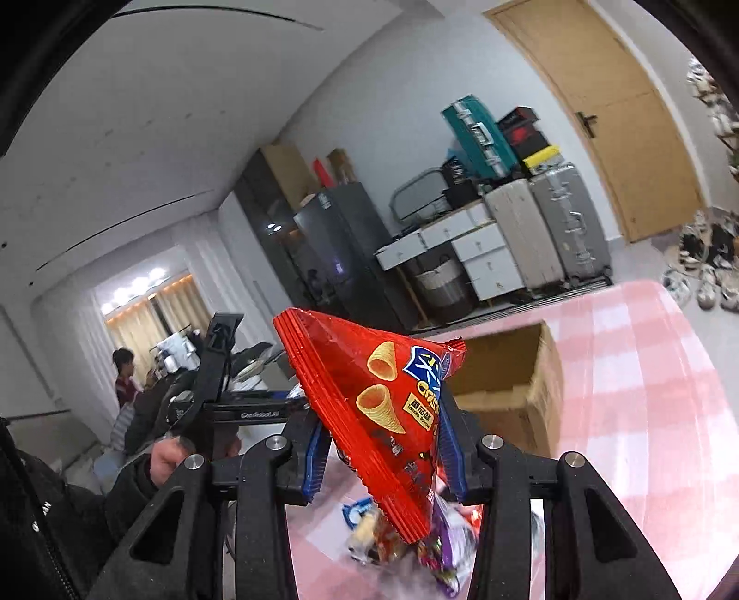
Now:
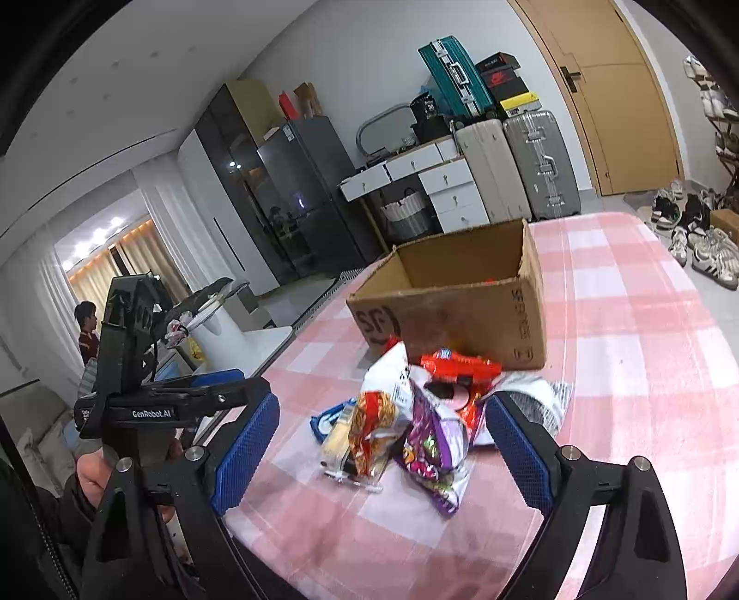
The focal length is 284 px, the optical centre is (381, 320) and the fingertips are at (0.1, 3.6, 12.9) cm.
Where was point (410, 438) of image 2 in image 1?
[424, 539]
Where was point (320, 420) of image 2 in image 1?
[351, 509]
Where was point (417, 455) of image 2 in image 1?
[427, 552]
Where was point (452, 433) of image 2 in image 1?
[456, 538]
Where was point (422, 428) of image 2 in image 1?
[433, 533]
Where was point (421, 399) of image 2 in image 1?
[434, 507]
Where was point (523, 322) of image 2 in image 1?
[530, 438]
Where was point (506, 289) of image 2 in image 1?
[515, 414]
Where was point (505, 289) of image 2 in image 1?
[513, 414]
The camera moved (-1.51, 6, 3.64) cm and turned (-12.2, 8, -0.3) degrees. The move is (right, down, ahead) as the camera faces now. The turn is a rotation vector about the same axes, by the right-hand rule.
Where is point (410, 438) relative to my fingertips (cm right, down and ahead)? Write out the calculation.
Match in image 1: (424, 539)
Lens distortion: too large to triangulate
Estimated depth ≈ 20.7 cm
Right of the camera ≈ 2.3 cm
Down from the camera ≈ 9.2 cm
From the fingertips = (right, down, depth) − fingertips = (2.3, 9.2, 20.7) − (0.1, 3.6, 12.9) = (2.2, 5.6, 7.8) cm
Would closing now pinch that exact spot? no
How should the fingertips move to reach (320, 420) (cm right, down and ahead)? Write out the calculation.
Match in image 1: (351, 509)
Lens distortion: too large to triangulate
Estimated depth ≈ 29.7 cm
Right of the camera ≈ -6.8 cm
Down from the camera ≈ 11.1 cm
From the fingertips = (right, down, depth) − fingertips = (-6.8, 11.1, 29.7) − (0.1, 3.6, 12.9) = (-6.9, 7.5, 16.8) cm
Would closing now pinch that exact spot? no
